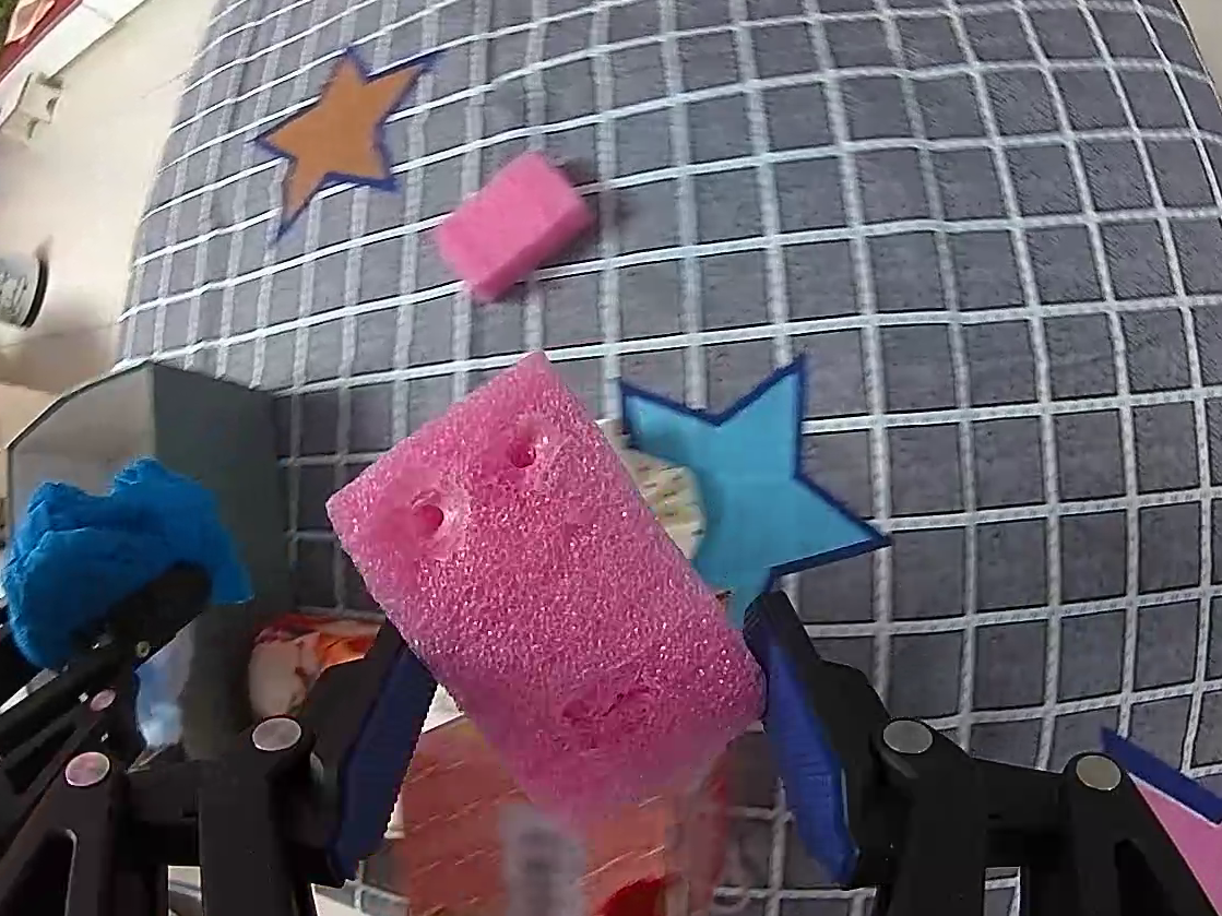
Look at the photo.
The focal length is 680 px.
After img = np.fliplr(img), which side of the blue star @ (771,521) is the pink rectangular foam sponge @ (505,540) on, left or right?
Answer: right
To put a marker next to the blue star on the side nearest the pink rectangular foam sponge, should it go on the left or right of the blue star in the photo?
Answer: left
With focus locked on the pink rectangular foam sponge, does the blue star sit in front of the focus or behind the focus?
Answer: behind the focus
